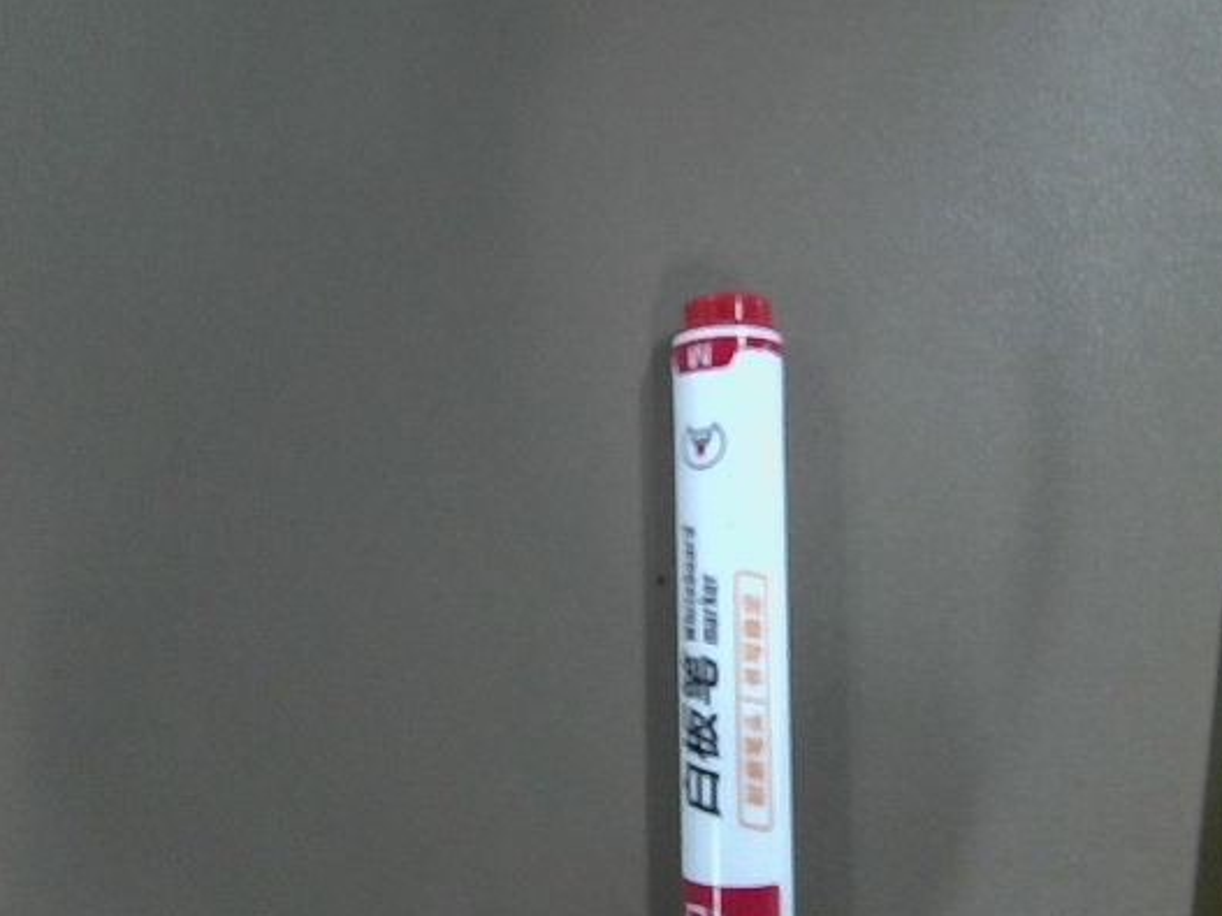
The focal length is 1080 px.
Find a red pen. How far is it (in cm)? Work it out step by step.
Location: (733, 699)
Edges: (681, 683), (790, 681)
Apparent span = √((790 − 681)² + (683 − 681)²) = 109 px
Actual span ≈ 1.4 cm
Depth = focal length × actual span ÷ apparent span = 1080 × 1.4 ÷ 109 = 13.9 cm
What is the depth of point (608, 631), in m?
0.16
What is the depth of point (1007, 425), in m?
0.16
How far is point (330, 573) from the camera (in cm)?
15.8
